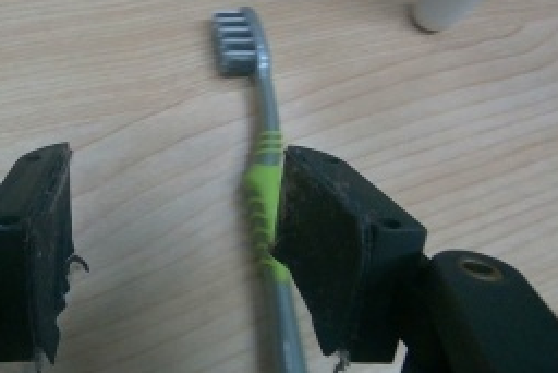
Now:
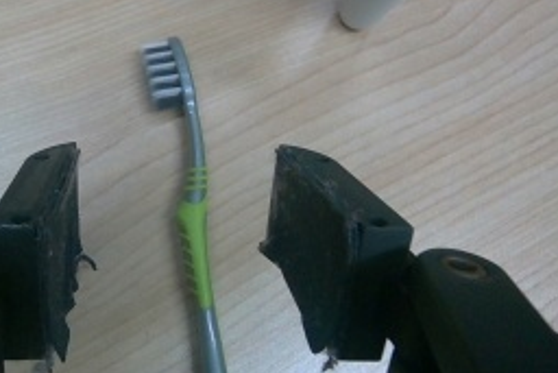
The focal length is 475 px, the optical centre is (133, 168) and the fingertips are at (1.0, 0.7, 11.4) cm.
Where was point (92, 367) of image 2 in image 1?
[131, 347]
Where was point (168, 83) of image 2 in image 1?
[241, 46]
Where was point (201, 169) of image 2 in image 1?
[275, 133]
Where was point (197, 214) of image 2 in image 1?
[271, 177]
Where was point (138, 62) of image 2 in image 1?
[206, 30]
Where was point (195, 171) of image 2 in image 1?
[268, 134]
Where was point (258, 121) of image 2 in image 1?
[331, 102]
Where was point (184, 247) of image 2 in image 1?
[255, 213]
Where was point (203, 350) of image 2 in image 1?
[275, 339]
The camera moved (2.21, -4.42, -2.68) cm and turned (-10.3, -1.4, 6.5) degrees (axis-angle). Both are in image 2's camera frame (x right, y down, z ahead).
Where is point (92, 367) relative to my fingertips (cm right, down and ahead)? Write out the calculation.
Same point in image 1: (131, 347)
Lens distortion: small
With the camera's turn undone = (131, 347) rotated by (10.3, 1.4, -6.5) degrees = (157, 253)
Parallax in y = 253 − 367 = -114 px
Pixels from centre = 253 − 168 = 85 px
Depth = (focal length × move down − pixels from centre × move ahead) / parallax = (475 × (-4.42) − 85 × (-2.68)) / (-114) = (-2099.5 − (-227.8)) / (-114) = -1871.7 / (-114) = 16.4 cm
Right of the camera = (x − centre x) × depth / focal length = (92 − 133) × 16.4 / 475 = -1.4 cm
Down from the camera = (y − centre y) × depth / focal length = (367 − 168) × 16.4 / 475 = 6.9 cm
From the fingertips = (right, down, depth) − fingertips = (-1.4, 6.9, 16.4) − (1.0, 0.7, 11.4) = (-2.4, 6.2, 5.0) cm
Between the fingers? no
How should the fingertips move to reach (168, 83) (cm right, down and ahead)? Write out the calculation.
Same point in image 1: (241, 46)
Lens distortion: small
With the camera's turn undone = (241, 46) rotated by (10.3, 1.4, -6.5) degrees = (240, -65)
Parallax in y = -65 − 83 = -148 px
Pixels from centre = -65 − 168 = -233 px
Depth = (focal length × move down − pixels from centre × move ahead) / parallax = (475 × (-4.42) − (-233) × (-2.68)) / (-148) = (-2099.5 − 624.44) / (-148) = -2723.94 / (-148) = 18.4 cm
Right of the camera = (x − centre x) × depth / focal length = (168 − 133) × 18.4 / 475 = 1.4 cm
Down from the camera = (y − centre y) × depth / focal length = (83 − 168) × 18.4 / 475 = -3.3 cm
From the fingertips = (right, down, depth) − fingertips = (1.4, -3.3, 18.4) − (1.0, 0.7, 11.4) = (0.4, -4.0, 7.0) cm
Between the fingers? no
